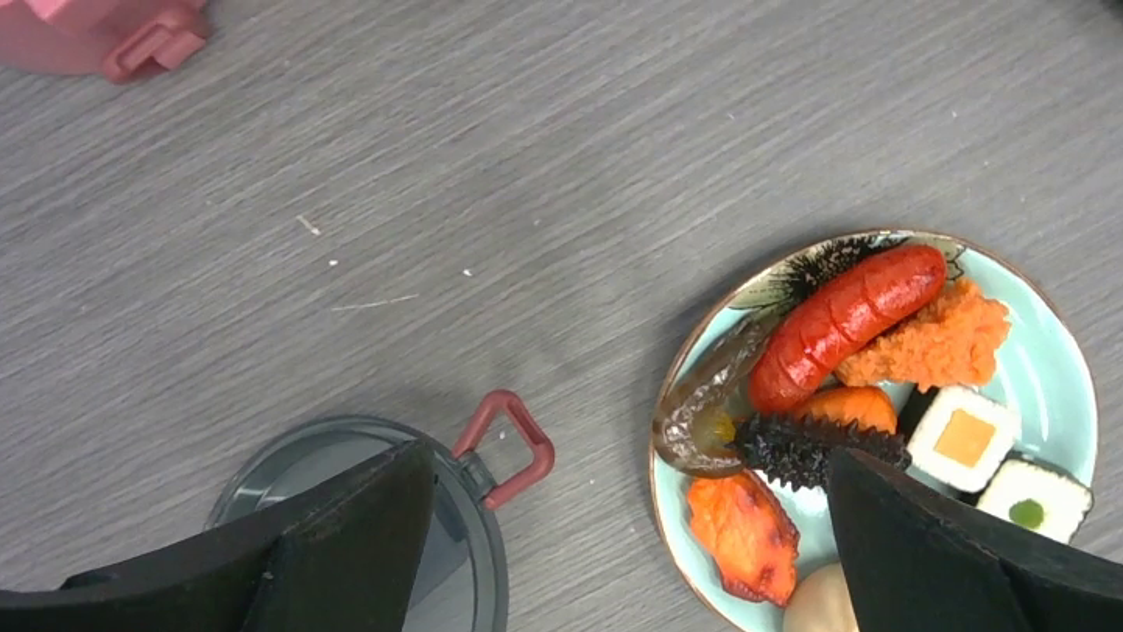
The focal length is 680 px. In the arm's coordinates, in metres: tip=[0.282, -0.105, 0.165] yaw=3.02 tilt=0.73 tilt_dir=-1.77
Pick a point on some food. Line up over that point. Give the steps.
Food: at (846, 319)
Where the gripper would land: (612, 368)
Offset right in the picture ≈ 0.090 m
Offset up in the picture ≈ 0.023 m
Picture right, in the arm's axes = (cos(yaw), sin(yaw)) = (cos(3.02), sin(3.02)) = (-0.993, 0.121)
Picture up, in the arm's axes = (-sin(yaw), cos(yaw)) = (-0.121, -0.993)
Move = offset right · picture right + offset up · picture up = 0.090 · (-0.993, 0.121) + 0.023 · (-0.121, -0.993) = (-0.092, -0.012) m
New position = tip + move = (0.282, -0.105) + (-0.092, -0.012) = (0.190, -0.117) m
Length of the move = √((-0.092)² + (-0.012)²) = 0.093 m
Lined up before the move (within 0.02 m)? 0.093 ≥ 0.02, so no
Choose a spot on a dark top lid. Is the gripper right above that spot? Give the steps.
Dark top lid: at (468, 537)
Where the gripper would land: (612, 368)
Offset right in the picture ≈ -0.056 m
Offset up in the picture ≈ -0.057 m
Picture right, in the arm's axes = (cos(yaw), sin(yaw)) = (cos(3.02), sin(3.02)) = (-0.993, 0.121)
Picture up, in the arm's axes = (-sin(yaw), cos(yaw)) = (-0.121, -0.993)
Move = offset right · picture right + offset up · picture up = -0.056 · (-0.993, 0.121) + (-0.057) · (-0.121, -0.993) = (0.063, 0.050) m
New position = tip + move = (0.282, -0.105) + (0.063, 0.050) = (0.345, -0.055) m
Length of the move = √(0.063² + 0.050²) = 0.080 m
Lined up (within 0.02 m)? 0.080 ≥ 0.02, so no
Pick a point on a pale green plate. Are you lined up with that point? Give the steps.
Pale green plate: at (1056, 374)
Where the gripper would land: (612, 368)
Offset right in the picture ≈ 0.194 m
Offset up in the picture ≈ -0.002 m
Picture right, in the arm's axes = (cos(yaw), sin(yaw)) = (cos(3.02), sin(3.02)) = (-0.993, 0.121)
Picture up, in the arm's axes = (-sin(yaw), cos(yaw)) = (-0.121, -0.993)
Move = offset right · picture right + offset up · picture up = 0.194 · (-0.993, 0.121) + (-0.002) · (-0.121, -0.993) = (-0.192, 0.025) m
New position = tip + move = (0.282, -0.105) + (-0.192, 0.025) = (0.090, -0.080) m
Length of the move = √((-0.192)² + 0.025²) = 0.194 m
Lined up (within 0.02 m)? 0.194 ≥ 0.02, so no
